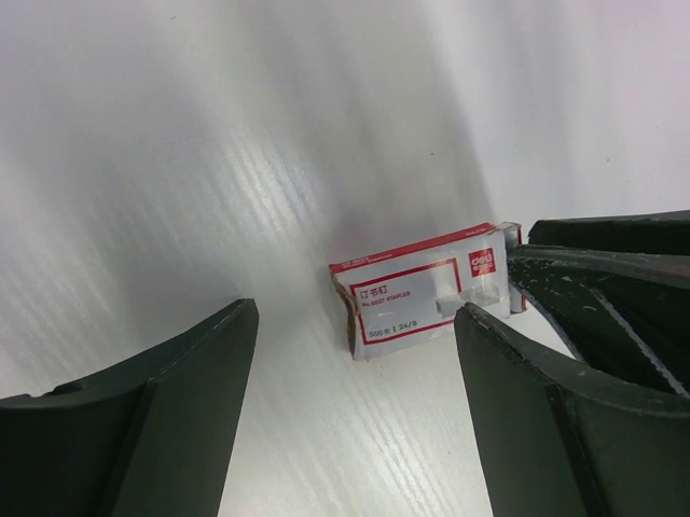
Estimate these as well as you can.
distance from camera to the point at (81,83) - 118 mm
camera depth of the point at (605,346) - 143 mm
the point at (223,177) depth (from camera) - 141 mm
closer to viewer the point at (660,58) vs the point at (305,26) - the point at (305,26)
